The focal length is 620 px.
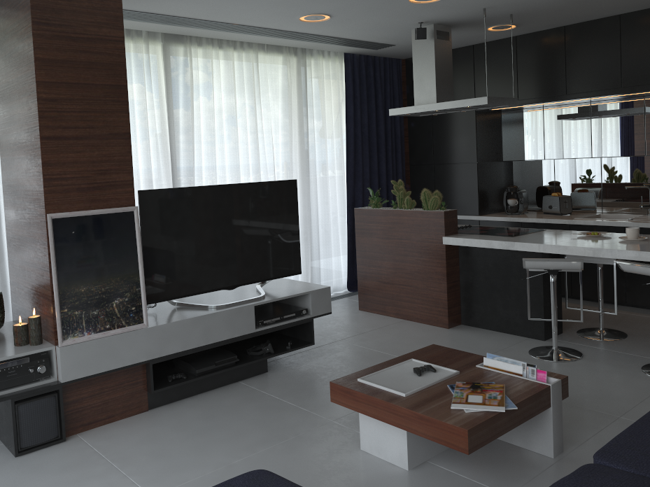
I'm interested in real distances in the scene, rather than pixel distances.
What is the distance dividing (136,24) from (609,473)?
14.1 feet

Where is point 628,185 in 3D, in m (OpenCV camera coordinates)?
(2.95, -0.57, 6.02)

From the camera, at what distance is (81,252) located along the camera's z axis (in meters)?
3.34

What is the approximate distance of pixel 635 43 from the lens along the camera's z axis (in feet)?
16.9

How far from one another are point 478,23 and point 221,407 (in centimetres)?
383

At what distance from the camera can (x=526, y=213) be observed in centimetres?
661

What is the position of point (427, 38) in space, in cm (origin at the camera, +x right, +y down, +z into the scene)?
(90, -179, 527)

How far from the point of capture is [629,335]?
15.5ft

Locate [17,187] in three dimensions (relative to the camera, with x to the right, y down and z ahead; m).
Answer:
(-1.78, -0.32, 3.54)

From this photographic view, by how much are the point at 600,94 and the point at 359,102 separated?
94.3 inches

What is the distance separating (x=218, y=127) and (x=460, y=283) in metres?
2.54

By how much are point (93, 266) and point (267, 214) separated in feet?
4.39

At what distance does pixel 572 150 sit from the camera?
6181 millimetres

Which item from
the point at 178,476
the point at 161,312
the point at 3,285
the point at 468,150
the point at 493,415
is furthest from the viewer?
the point at 468,150

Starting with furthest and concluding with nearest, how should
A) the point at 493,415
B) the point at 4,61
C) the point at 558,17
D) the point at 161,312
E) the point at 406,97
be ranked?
1. the point at 406,97
2. the point at 558,17
3. the point at 161,312
4. the point at 4,61
5. the point at 493,415

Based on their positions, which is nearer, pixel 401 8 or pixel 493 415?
pixel 493 415

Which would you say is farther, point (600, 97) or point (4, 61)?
point (600, 97)

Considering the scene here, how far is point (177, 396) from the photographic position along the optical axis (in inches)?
150

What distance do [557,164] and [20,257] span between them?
17.1 feet

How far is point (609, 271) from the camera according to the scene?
560cm

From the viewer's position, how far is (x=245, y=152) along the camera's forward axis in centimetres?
577

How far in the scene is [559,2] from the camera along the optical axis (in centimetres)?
468

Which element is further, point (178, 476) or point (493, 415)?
point (178, 476)
